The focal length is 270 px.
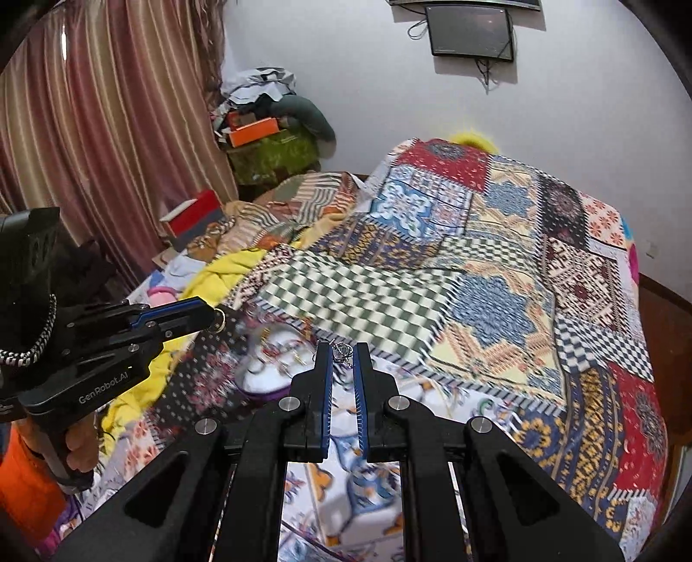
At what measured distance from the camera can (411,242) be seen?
1.724ft

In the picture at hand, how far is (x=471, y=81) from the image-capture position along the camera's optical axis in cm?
87.8

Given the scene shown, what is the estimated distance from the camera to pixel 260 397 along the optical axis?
0.251 meters

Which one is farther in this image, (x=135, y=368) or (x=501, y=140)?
(x=501, y=140)

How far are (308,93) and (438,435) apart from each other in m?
1.878

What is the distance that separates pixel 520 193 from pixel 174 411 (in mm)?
820

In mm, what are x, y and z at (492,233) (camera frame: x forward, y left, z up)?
(474, -319, 108)

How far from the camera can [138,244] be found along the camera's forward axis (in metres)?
1.341

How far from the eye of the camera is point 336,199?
98.9 cm

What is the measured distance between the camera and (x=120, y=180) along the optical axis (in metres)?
1.124

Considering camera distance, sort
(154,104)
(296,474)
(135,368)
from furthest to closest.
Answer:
(154,104) > (296,474) > (135,368)

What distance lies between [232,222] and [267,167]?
2.288ft

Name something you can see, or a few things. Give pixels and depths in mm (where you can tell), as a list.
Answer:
- screen (469,30)
- red box (194,213): 1055 mm
- orange box (253,129): 1262 mm
- striped curtain (108,129)

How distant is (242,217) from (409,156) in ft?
2.046

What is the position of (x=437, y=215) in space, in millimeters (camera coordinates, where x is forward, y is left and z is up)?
(551, -223, 156)

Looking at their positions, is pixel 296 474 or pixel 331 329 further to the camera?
pixel 331 329

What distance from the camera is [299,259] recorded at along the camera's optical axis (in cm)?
42.0

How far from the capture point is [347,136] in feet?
4.989
